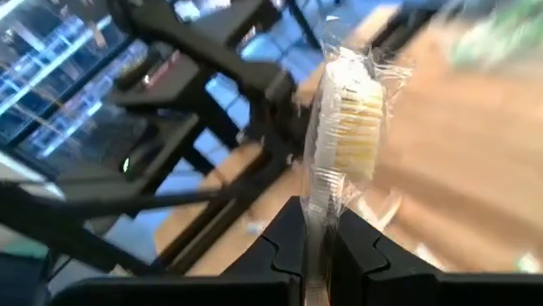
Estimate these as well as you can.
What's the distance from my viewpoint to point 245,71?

519 millimetres.

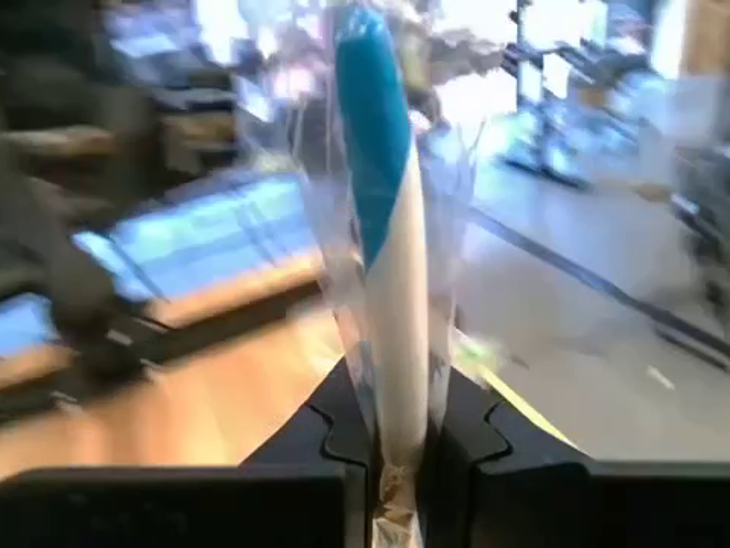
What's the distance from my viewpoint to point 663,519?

36 millimetres.

